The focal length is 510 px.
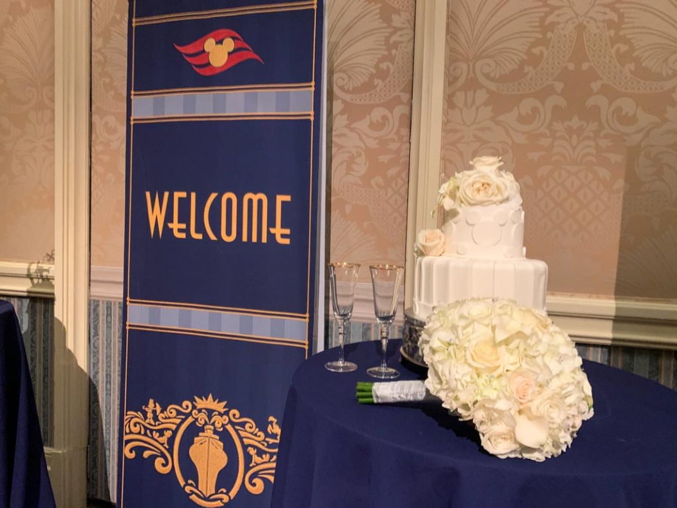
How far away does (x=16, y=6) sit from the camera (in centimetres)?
225

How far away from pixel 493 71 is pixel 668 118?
0.57m

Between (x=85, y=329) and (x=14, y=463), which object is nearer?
(x=14, y=463)

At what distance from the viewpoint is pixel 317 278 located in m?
1.72

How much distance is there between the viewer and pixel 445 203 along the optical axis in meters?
1.22

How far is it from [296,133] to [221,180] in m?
0.32

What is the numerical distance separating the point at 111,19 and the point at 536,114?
5.70 ft

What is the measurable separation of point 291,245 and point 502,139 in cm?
82

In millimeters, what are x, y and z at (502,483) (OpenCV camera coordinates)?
(227, 318, 710)

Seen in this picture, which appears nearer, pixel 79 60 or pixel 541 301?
pixel 541 301

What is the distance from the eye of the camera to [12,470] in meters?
1.55

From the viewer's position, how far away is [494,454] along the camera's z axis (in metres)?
0.75

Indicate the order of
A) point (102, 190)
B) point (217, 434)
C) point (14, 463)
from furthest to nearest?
point (102, 190) → point (217, 434) → point (14, 463)

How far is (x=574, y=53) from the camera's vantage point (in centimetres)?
170

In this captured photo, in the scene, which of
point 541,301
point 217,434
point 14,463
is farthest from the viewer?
point 217,434

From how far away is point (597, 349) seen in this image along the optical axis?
173 cm

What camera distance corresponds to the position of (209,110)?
1.83 metres

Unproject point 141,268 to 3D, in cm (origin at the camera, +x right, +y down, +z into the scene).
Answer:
(-74, 5, 193)

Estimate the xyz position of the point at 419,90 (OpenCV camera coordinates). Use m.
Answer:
(0.28, -0.57, 1.79)

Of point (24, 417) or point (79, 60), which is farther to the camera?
point (79, 60)

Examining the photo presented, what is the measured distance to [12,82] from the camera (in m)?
2.28

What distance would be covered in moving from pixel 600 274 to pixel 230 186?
4.27 ft

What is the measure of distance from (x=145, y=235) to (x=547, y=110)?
1.50 metres
